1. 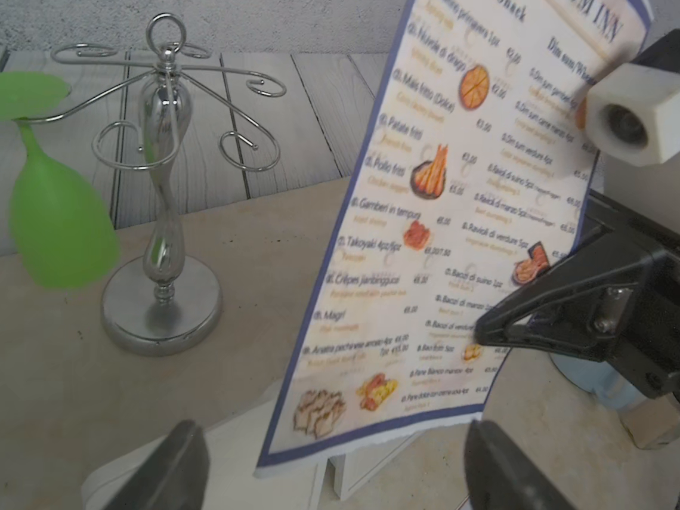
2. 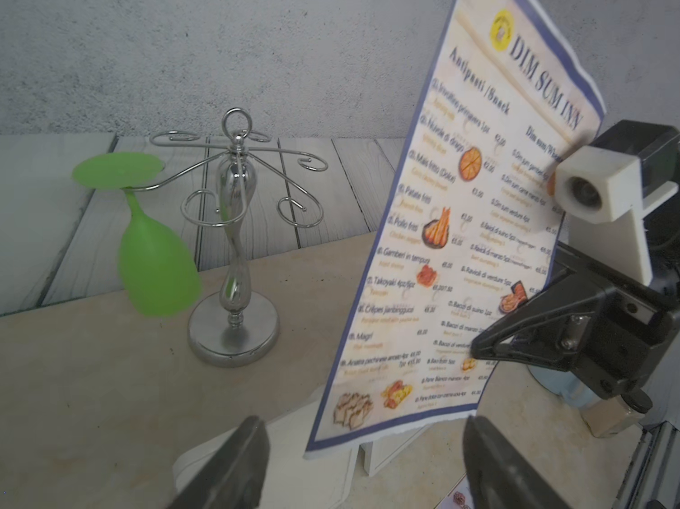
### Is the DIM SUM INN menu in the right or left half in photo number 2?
right

